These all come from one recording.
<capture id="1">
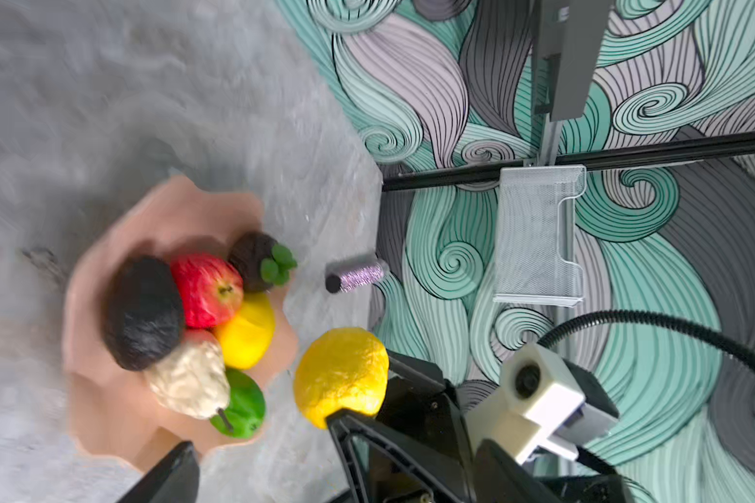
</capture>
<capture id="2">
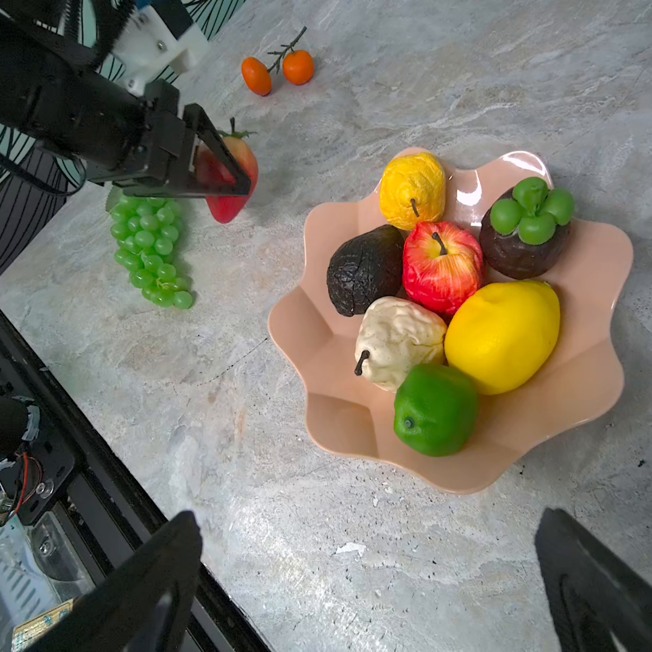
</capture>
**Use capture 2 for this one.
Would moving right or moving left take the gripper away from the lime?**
left

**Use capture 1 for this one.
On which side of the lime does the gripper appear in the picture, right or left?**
right

